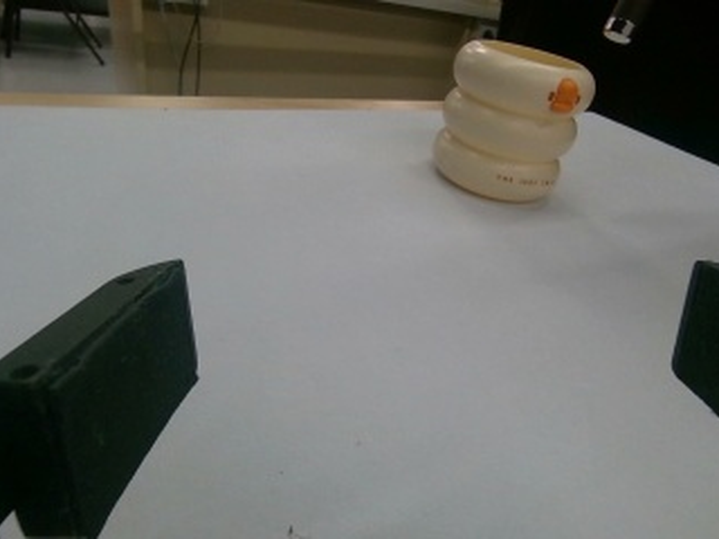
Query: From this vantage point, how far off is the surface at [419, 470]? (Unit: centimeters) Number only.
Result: 16.2
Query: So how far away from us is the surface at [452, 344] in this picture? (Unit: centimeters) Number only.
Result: 21.7
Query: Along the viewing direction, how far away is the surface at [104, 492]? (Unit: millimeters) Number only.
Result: 65
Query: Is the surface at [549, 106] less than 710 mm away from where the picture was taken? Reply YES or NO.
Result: YES
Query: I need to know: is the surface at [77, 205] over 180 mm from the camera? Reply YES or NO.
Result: YES
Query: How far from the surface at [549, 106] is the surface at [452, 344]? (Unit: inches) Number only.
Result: 7.6
